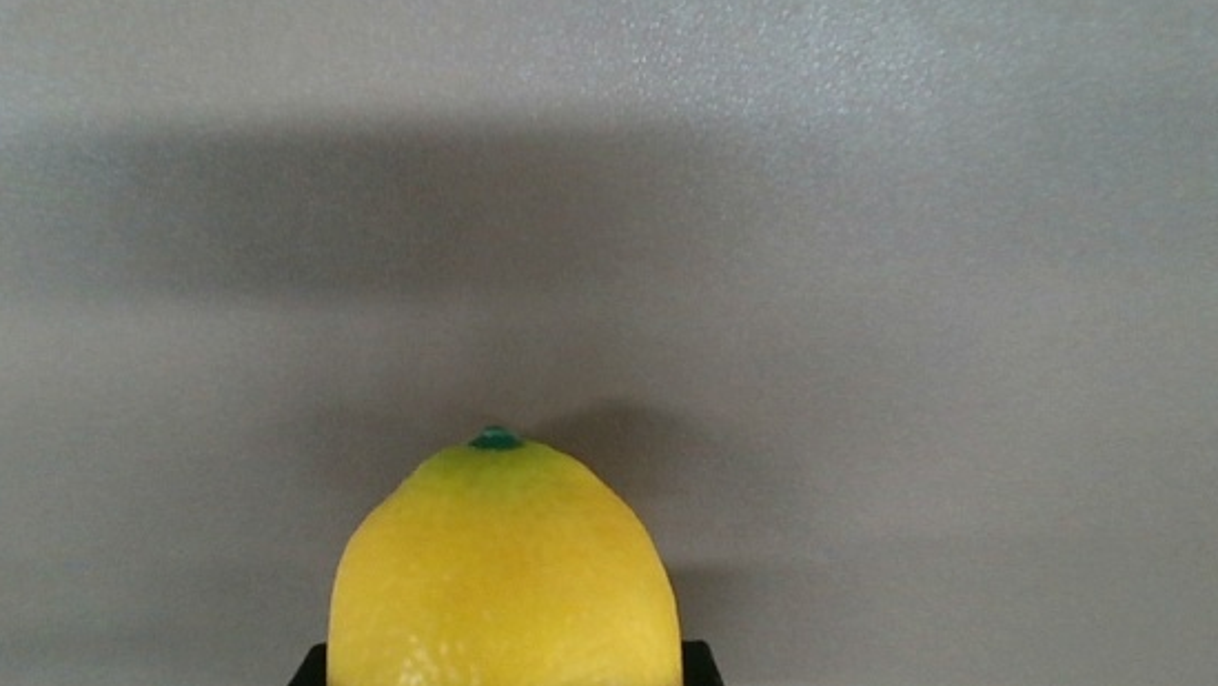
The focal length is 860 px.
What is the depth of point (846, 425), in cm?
15.8
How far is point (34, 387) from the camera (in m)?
0.163
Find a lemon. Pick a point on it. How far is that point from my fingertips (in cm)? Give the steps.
Where the fingertips would meet: pixel (510, 680), depth ~ 16.4 cm
Lemon: pixel (504, 676), depth ~ 12.1 cm
Forward = object depth - fingertip depth = 12.1 - 16.4 = -4.3 cm
Right of the fingertips ~ 0.2 cm
Down from the fingertips ~ -1.6 cm
Distance = sqrt(forward**2 + right**2 + down**2) = sqrt((-4.3)**2 + 0.2**2 + (-1.6)**2) = 4.6 cm
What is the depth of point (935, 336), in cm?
15.2
